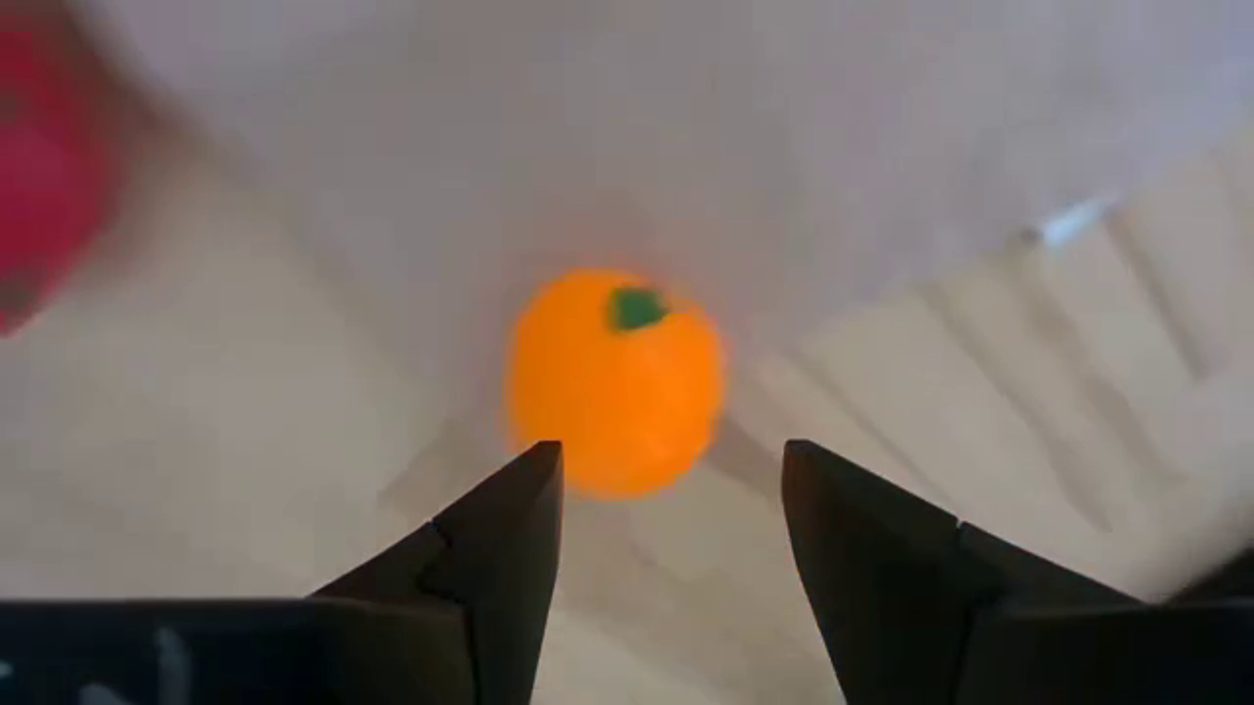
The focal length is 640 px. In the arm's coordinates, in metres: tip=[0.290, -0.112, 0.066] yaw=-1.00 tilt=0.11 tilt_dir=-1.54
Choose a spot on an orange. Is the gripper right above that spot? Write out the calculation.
Orange: pixel (616, 353)
Spot straight below the gripper: (655, 379)
Gap right in the image ≈ -0.008 m
Gap up in the image ≈ 0.005 m
Image right, in the arm's axes = (cos(yaw), sin(yaw)) = (cos(-1.00), sin(-1.00)) = (0.540, -0.841)
Image up, in the arm's axes = (-sin(yaw), cos(yaw)) = (0.841, 0.540)
Move = gap right * image right + gap up * image up = -0.008 * (0.540, -0.841) + 0.005 * (0.841, 0.540) = (0.000, 0.009) m
New position = tip + move = (0.290, -0.112) + (0.000, 0.009) = (0.290, -0.103) m
Distance to move = sqrt(0.000^2 + 0.009^2) = 0.009 m
Lined up (within 0.02 m)? 0.009 < 0.02, so yes
